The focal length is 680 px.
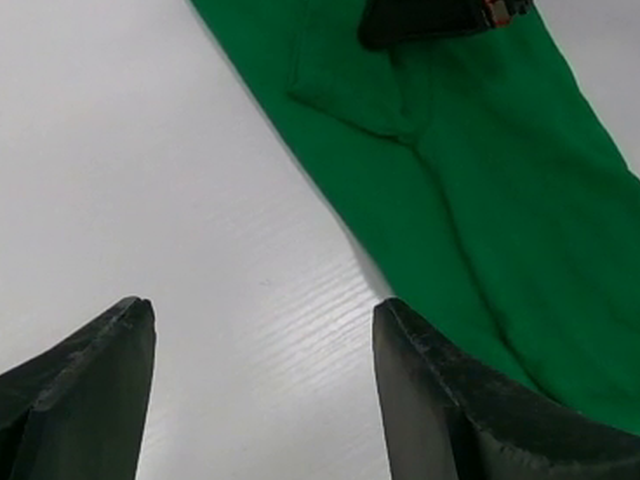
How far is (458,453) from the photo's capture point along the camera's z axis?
0.260 feet

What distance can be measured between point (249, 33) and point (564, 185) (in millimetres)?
193

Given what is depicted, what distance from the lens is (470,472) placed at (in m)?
0.075

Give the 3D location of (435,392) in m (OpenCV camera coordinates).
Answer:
(0.015, 0.020, 0.091)

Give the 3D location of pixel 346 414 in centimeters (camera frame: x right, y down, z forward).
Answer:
(1.3, 8.4, 32.7)

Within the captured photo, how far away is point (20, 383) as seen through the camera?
0.092 meters

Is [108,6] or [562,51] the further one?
[562,51]

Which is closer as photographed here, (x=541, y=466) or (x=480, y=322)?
(x=541, y=466)

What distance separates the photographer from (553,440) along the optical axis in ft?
0.237

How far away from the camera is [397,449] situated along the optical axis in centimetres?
12.2

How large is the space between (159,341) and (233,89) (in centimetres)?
14.5

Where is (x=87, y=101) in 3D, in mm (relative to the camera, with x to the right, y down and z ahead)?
(-124, -74, 356)

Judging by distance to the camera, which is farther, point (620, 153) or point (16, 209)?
point (620, 153)

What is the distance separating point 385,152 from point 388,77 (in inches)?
1.70

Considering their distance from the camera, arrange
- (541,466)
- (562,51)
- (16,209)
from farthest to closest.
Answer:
(562,51) → (16,209) → (541,466)

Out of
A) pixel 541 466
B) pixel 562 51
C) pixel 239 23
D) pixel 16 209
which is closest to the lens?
pixel 541 466

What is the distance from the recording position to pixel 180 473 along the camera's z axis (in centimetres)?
30.5

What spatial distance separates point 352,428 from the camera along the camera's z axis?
326 mm

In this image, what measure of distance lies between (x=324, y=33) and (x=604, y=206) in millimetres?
182

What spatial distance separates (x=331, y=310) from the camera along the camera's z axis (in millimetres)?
343

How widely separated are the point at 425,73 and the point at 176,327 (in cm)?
19.6

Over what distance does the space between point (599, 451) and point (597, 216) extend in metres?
0.337

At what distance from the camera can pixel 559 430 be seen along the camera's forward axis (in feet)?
0.252
